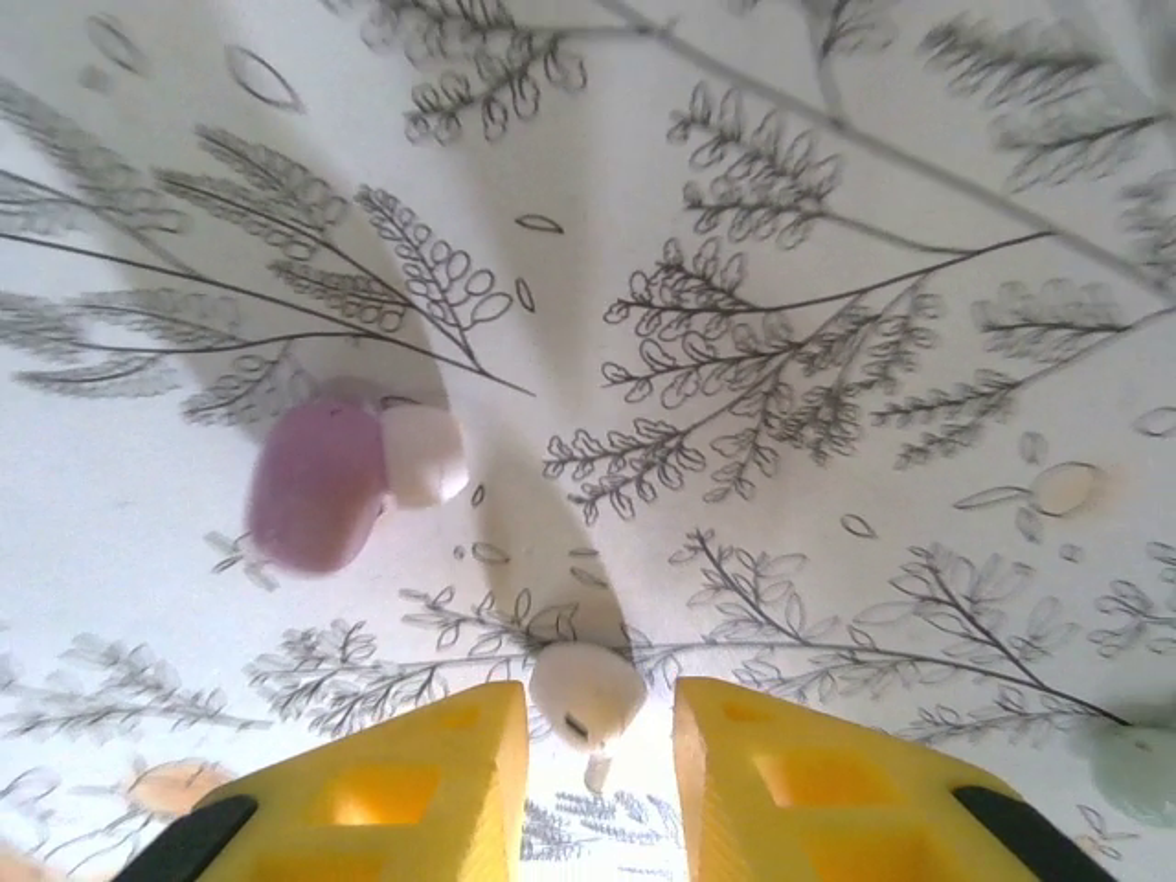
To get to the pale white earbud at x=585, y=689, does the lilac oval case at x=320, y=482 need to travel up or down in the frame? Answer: Down
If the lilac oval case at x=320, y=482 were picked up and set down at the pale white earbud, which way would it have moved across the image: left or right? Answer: Right
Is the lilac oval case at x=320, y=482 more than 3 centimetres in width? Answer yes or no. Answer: No
